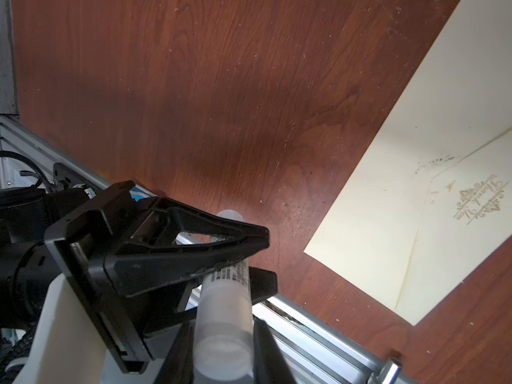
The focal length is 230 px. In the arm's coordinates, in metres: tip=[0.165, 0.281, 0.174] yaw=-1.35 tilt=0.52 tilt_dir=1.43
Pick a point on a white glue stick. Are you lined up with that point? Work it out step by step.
White glue stick: at (224, 321)
Going straight down, the gripper lands at: (220, 334)
Gap right in the picture ≈ 0.003 m
Gap up in the picture ≈ 0.009 m
Picture right, in the arm's axes = (cos(yaw), sin(yaw)) = (cos(-1.35), sin(-1.35)) = (0.219, -0.976)
Picture up, in the arm's axes = (-sin(yaw), cos(yaw)) = (0.976, 0.219)
Move = gap right × picture right + gap up × picture up = 0.003 × (0.219, -0.976) + 0.009 × (0.976, 0.219) = (0.009, -0.001) m
New position = tip + move = (0.165, 0.281) + (0.009, -0.001) = (0.174, 0.280) m
Length of the move = √(0.009² + (-0.001)²) = 0.009 m
Lined up (within 0.02 m)? 0.009 < 0.02, so yes
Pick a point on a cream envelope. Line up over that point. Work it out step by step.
Cream envelope: at (485, 89)
Going straight down, the gripper lands at: (220, 334)
Gap right in the picture ≈ 0.116 m
Gap up in the picture ≈ 0.099 m
Picture right, in the arm's axes = (cos(yaw), sin(yaw)) = (cos(-1.35), sin(-1.35)) = (0.219, -0.976)
Picture up, in the arm's axes = (-sin(yaw), cos(yaw)) = (0.976, 0.219)
Move = gap right × picture right + gap up × picture up = 0.116 × (0.219, -0.976) + 0.099 × (0.976, 0.219) = (0.122, -0.092) m
New position = tip + move = (0.165, 0.281) + (0.122, -0.092) = (0.287, 0.189) m
Length of the move = √(0.122² + (-0.092)²) = 0.153 m
Already lined up (within 0.02 m)? 0.153 ≥ 0.02, so no
